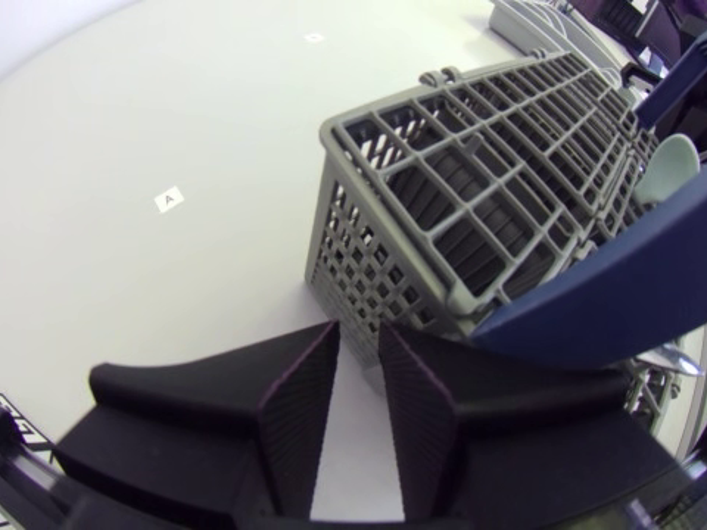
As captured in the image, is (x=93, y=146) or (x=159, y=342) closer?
(x=159, y=342)

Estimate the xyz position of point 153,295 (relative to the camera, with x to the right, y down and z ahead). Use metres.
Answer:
(-0.116, 0.019, 0.169)

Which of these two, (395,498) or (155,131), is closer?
(395,498)

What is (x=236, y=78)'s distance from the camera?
24.7cm

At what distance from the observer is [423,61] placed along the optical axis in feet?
1.02

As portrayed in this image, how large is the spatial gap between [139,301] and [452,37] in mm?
460

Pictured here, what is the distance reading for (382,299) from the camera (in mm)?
118

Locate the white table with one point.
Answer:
[67,103]

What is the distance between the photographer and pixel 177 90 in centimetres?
23.0

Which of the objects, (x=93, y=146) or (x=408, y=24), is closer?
(x=93, y=146)

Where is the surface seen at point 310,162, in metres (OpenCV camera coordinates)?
(-0.031, -0.072, 0.226)

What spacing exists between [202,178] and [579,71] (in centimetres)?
26.0

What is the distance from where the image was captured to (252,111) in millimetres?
235

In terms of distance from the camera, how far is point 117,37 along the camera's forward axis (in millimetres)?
248

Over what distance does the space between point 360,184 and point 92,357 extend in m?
0.18

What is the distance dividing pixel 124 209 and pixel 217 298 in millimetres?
93

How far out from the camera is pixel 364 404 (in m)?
0.17

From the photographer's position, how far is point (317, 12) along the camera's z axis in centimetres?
32.0
